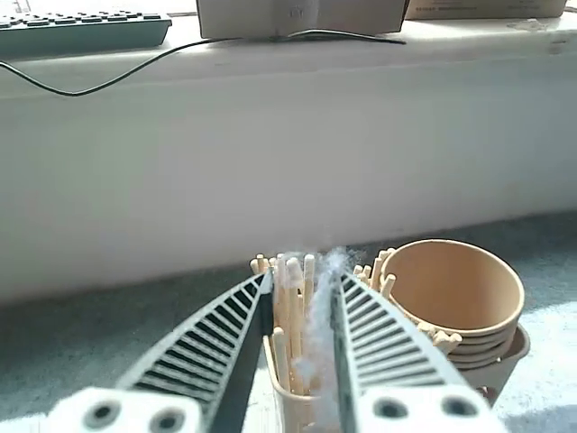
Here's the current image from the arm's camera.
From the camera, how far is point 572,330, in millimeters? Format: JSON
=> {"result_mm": 419}
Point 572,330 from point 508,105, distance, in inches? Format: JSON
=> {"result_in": 10.2}
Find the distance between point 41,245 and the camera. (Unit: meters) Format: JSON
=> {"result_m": 0.447}
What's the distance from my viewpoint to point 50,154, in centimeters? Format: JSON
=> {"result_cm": 39.4}
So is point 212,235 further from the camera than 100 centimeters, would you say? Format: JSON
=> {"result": false}
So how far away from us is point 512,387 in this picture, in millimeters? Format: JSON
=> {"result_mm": 370}
